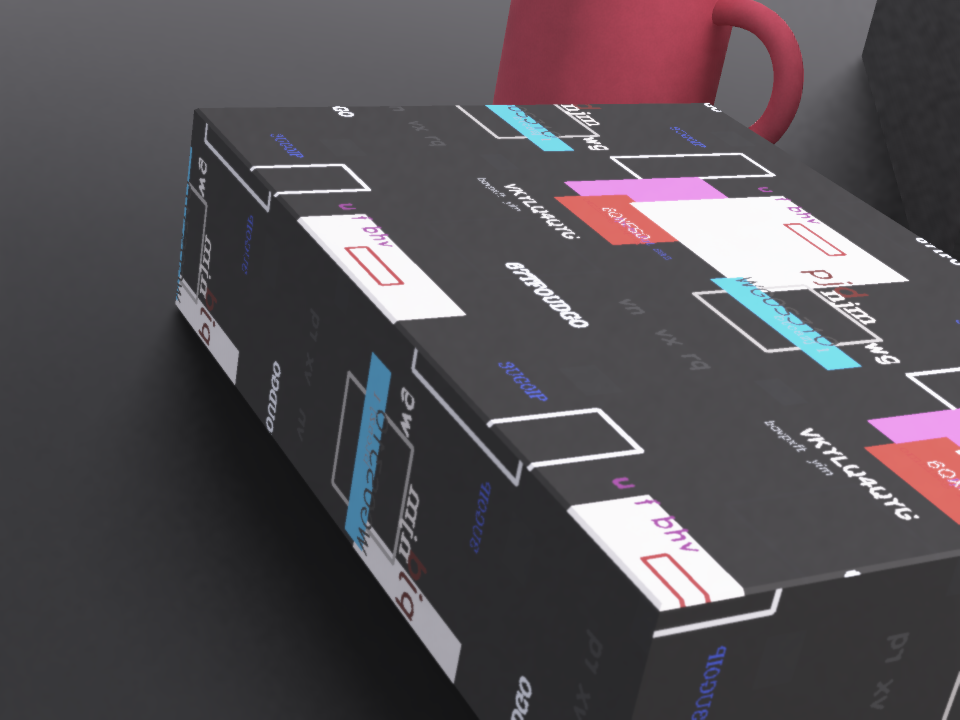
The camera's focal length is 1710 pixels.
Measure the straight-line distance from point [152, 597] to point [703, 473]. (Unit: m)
0.114 metres
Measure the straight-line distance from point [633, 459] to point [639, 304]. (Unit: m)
0.069 metres
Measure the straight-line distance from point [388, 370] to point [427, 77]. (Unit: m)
0.343 metres
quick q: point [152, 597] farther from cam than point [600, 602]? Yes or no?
yes
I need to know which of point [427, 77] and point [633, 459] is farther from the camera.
point [427, 77]
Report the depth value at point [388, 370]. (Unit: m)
0.345 metres
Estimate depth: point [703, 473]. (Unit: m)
0.307 metres
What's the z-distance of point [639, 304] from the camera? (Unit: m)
0.369 metres
